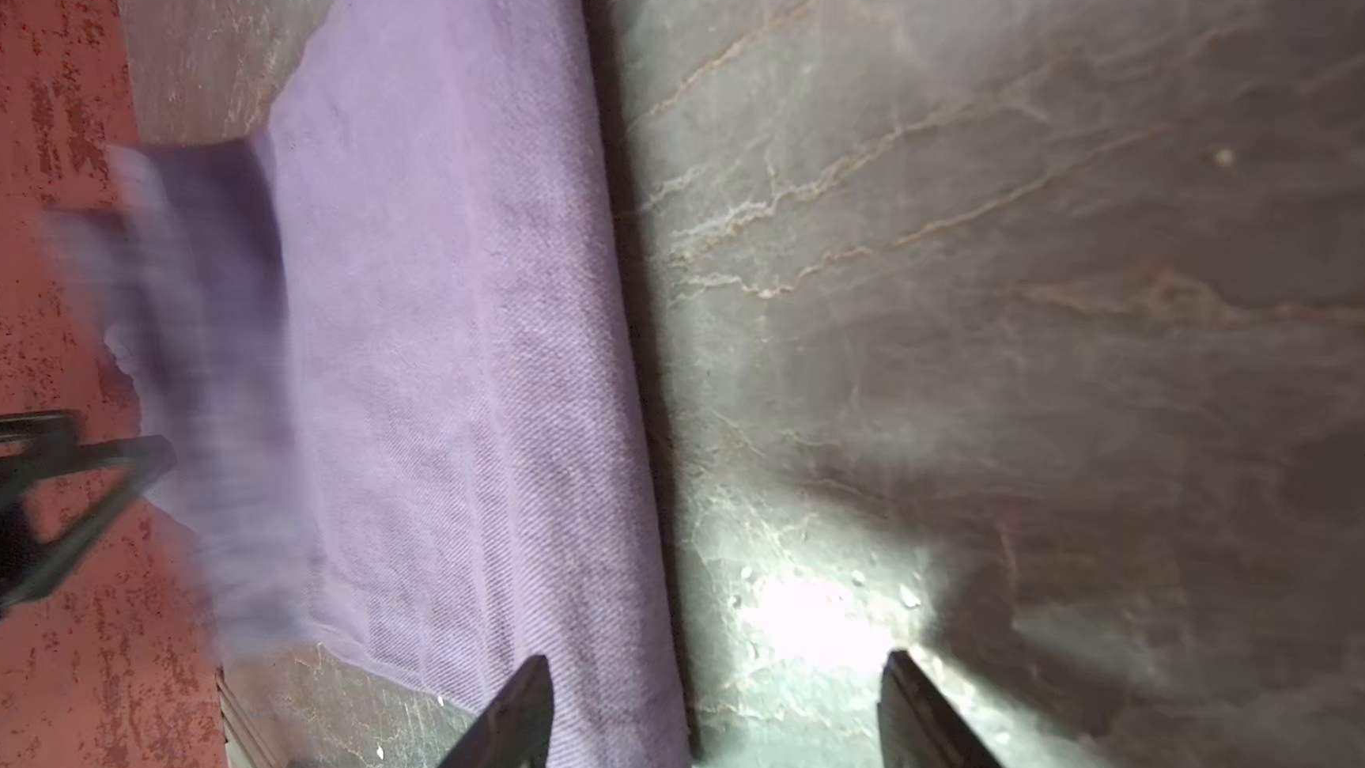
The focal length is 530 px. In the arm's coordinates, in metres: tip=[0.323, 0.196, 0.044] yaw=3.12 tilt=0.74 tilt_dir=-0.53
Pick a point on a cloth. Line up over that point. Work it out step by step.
Cloth: at (357, 289)
Going straight down, the gripper lands at: (802, 617)
Gap right in the image ≈ -0.164 m
Gap up in the image ≈ 0.070 m
Image right, in the arm's axes = (cos(yaw), sin(yaw)) = (cos(3.12), sin(3.12)) = (-1.000, 0.022)
Image up, in the arm's axes = (-sin(yaw), cos(yaw)) = (-0.022, -1.000)
Move = gap right × image right + gap up × image up = -0.164 × (-1.000, 0.022) + 0.070 × (-0.022, -1.000) = (0.162, -0.074) m
New position = tip + move = (0.323, 0.196) + (0.162, -0.074) = (0.485, 0.122) m
Distance to move = √(0.162² + (-0.074)²) = 0.178 m
Lined up to begin with (within 0.02 m)? 0.178 ≥ 0.02, so no
